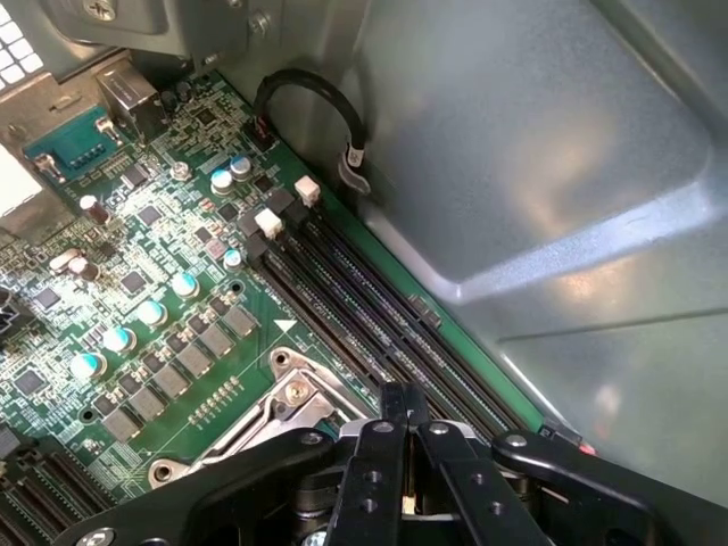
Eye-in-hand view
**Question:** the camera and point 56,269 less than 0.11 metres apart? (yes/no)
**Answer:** no

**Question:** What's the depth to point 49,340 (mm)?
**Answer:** 154 millimetres

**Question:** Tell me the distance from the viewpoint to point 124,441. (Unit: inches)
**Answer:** 5.8 inches

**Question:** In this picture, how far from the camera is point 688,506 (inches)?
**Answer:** 3.1 inches

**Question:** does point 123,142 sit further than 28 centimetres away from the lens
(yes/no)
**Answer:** no

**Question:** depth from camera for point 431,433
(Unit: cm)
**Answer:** 10.8 centimetres

